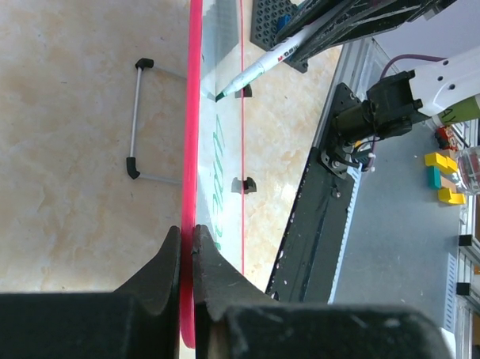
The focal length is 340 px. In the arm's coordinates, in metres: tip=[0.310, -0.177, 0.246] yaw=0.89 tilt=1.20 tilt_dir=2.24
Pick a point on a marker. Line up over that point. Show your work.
Marker: pixel (283, 51)
Where the gripper would land: (75, 262)
Offset right in the picture ~ 0.066 m
Offset up in the picture ~ 0.118 m
Picture right, in the arm's axes = (cos(yaw), sin(yaw)) = (cos(0.89), sin(0.89)) = (0.629, 0.777)
Picture up, in the arm's axes = (-sin(yaw), cos(yaw)) = (-0.777, 0.629)
Move = offset right * picture right + offset up * picture up = 0.066 * (0.629, 0.777) + 0.118 * (-0.777, 0.629) = (-0.050, 0.126) m
New position = tip + move = (0.310, -0.177) + (-0.050, 0.126) = (0.260, -0.051) m
Length of the move = sqrt((-0.050)**2 + 0.126**2) = 0.136 m
Lined up already (within 0.02 m)? 0.136 >= 0.02, so no
